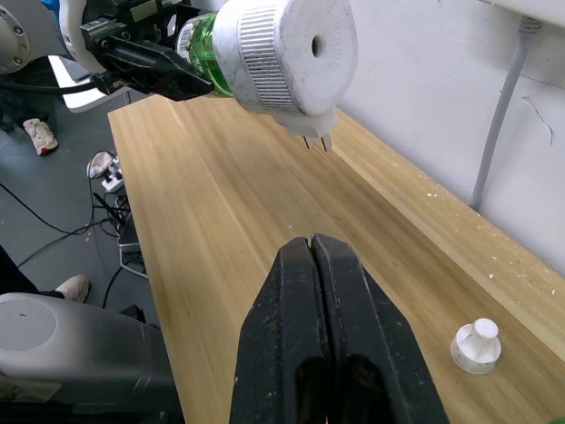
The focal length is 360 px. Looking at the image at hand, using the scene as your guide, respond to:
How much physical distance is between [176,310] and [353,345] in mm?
275

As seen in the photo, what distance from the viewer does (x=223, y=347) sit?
27.6 centimetres

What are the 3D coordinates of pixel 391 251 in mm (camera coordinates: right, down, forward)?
(96, 35, 313)

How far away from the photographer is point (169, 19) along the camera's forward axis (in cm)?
22.7

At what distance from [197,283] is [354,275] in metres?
0.268

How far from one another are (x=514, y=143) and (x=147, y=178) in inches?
15.50

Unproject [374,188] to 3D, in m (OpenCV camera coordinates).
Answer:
(0.095, -0.024, 0.368)

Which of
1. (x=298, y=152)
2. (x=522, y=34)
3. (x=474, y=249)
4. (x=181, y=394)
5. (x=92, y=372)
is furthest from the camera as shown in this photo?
(x=298, y=152)

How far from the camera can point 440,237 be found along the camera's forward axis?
0.315 meters

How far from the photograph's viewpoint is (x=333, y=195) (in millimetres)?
370

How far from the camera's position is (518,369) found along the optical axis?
234 mm

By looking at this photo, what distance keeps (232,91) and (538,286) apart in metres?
0.270

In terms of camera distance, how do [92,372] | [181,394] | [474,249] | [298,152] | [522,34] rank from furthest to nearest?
1. [298,152]
2. [92,372]
3. [474,249]
4. [181,394]
5. [522,34]

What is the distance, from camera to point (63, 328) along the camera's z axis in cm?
34.5

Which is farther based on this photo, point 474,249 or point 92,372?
point 92,372

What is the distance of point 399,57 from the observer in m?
0.343

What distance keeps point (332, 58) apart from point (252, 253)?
0.211 metres

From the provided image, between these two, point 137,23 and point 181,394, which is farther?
point 181,394

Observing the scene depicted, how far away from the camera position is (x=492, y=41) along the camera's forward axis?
244mm

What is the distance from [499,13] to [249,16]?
186 millimetres

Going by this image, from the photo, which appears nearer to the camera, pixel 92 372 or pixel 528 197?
pixel 528 197

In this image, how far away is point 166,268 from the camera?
1.118 feet

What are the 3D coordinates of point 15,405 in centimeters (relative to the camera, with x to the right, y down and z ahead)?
(-23.9, 17.3, 31.5)
